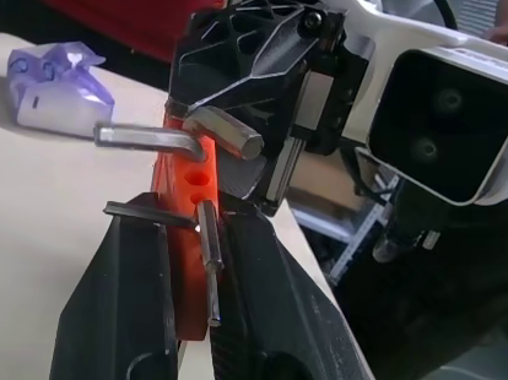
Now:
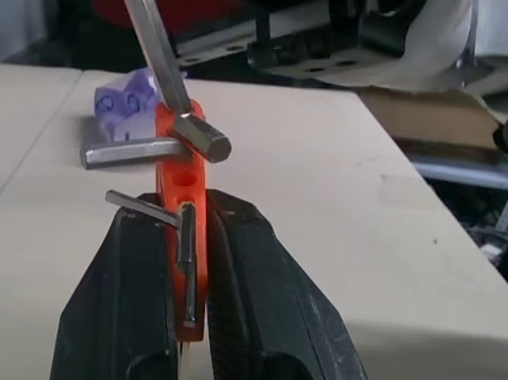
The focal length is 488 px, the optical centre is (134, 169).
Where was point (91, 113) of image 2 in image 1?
[2, 71]
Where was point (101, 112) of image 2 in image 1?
[14, 72]
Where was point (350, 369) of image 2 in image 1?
on the gripper
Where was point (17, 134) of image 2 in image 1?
out of view
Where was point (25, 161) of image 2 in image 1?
out of view
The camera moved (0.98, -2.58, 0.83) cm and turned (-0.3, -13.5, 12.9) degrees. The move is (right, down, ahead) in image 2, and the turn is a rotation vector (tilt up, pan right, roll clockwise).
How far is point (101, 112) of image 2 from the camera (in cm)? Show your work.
Same point in image 1: (14, 72)
Lens distortion: small
With the camera's turn undone = (14, 72) rotated by (0.3, 13.5, -12.9) degrees = (112, 88)
Disparity in y = 88 - 112 = -24 px
Pixels from centre = 88 - 169 = -81 px
Depth = (focal length · move down - pixels from centre · move ahead) / disparity = (488 · (-2.58) - (-81) · 0.83) / (-24) = (-1259.04 - (-67.23)) / (-24) = -1191.81 / (-24) = 49.7 cm
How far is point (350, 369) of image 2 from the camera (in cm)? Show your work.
Same point in image 1: it moves with the camera, so can't triangulate
Estimated depth ≈ 6.1 cm
